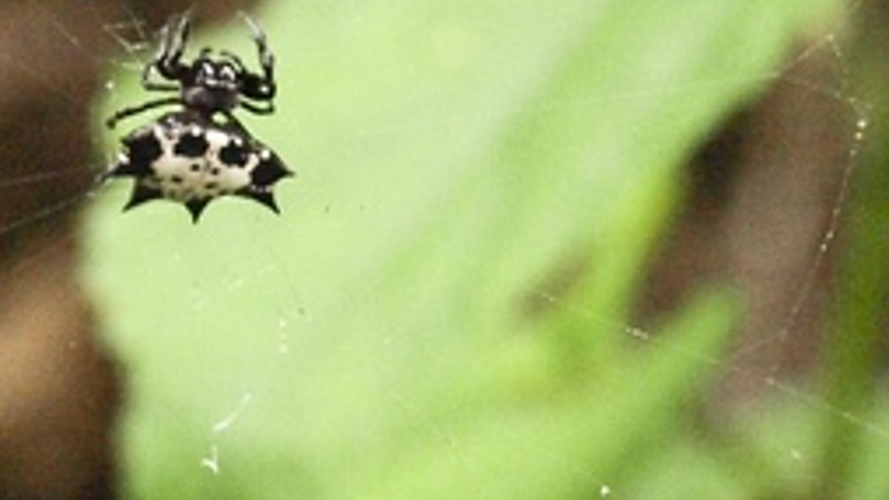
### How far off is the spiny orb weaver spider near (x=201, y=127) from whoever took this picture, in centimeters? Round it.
16 centimeters

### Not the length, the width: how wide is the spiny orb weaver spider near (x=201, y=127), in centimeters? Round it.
1 centimeter

